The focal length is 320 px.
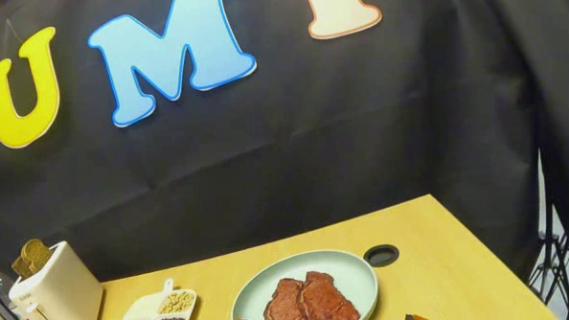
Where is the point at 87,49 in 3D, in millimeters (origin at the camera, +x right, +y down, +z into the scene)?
(-485, -319, 588)

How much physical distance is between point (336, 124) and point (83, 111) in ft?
1.949

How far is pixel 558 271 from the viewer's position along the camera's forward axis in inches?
19.64

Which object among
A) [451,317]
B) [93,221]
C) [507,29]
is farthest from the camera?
[93,221]

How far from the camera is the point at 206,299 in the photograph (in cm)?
45.1

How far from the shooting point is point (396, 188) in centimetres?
64.4

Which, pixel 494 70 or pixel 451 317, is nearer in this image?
pixel 451 317

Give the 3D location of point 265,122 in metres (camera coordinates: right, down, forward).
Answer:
(-0.040, -0.091, 0.645)

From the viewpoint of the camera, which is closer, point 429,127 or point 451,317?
point 451,317

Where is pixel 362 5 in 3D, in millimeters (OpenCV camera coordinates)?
(157, -397, 592)

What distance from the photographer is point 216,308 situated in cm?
42.0

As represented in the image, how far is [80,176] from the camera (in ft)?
2.099

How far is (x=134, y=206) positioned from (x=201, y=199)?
0.174 meters

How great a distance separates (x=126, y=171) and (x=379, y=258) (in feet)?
1.898

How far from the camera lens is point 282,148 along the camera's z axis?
0.652 m

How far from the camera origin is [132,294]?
0.539 m

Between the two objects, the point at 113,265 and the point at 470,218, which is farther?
the point at 113,265

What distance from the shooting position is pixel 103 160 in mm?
642

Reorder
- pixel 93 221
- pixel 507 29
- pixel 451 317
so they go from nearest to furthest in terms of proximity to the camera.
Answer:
pixel 451 317 → pixel 507 29 → pixel 93 221

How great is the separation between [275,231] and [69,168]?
0.551 m

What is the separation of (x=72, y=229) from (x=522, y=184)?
3.667 ft

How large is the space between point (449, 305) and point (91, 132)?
2.567 feet

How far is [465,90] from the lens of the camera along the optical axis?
0.566 metres
